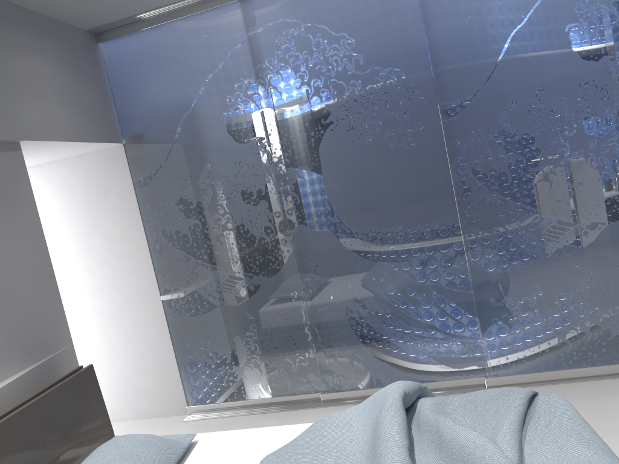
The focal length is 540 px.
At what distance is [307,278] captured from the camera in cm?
350

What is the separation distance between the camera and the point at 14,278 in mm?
2591

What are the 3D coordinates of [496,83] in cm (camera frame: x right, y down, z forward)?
(107, -85, 305)

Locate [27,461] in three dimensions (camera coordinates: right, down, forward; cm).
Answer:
(-115, 94, 219)

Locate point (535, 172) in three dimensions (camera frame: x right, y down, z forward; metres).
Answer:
(1.30, -0.34, 3.08)

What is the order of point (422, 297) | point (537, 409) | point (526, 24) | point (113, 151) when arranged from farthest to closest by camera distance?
point (113, 151) → point (422, 297) → point (526, 24) → point (537, 409)

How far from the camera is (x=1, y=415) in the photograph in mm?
2199

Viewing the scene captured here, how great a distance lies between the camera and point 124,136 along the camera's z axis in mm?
3671

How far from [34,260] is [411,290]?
2.15 m

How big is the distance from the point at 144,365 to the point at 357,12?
9.28ft

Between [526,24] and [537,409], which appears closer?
[537,409]

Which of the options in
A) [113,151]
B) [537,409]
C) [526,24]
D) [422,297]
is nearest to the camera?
[537,409]

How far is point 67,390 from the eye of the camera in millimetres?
2488

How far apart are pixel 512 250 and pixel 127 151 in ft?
8.50

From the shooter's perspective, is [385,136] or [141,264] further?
[141,264]

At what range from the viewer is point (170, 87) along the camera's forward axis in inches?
140

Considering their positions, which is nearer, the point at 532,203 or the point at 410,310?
the point at 532,203

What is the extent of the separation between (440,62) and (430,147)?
486 millimetres

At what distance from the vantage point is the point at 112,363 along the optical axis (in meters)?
3.99

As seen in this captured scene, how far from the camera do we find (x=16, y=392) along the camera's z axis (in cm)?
241

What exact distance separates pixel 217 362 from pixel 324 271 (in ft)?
3.41

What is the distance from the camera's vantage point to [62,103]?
3.14m

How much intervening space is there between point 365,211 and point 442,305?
758 millimetres
